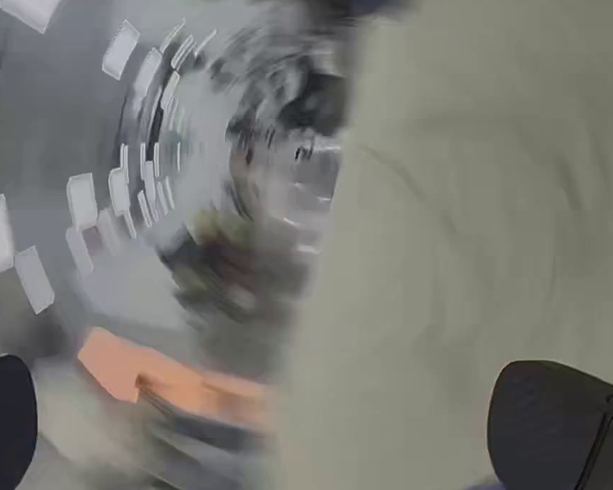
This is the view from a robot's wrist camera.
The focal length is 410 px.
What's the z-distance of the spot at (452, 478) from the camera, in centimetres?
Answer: Around 33.7 cm.
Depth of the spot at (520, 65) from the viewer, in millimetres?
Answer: I'd say 393 mm.
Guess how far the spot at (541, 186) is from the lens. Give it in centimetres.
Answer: That's 35.2 cm.
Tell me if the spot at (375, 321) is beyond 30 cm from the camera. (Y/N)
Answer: Y
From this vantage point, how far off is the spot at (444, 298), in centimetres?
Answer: It's roughly 47.0 cm from the lens.
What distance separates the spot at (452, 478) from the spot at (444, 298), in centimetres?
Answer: Estimated: 20.9 cm.
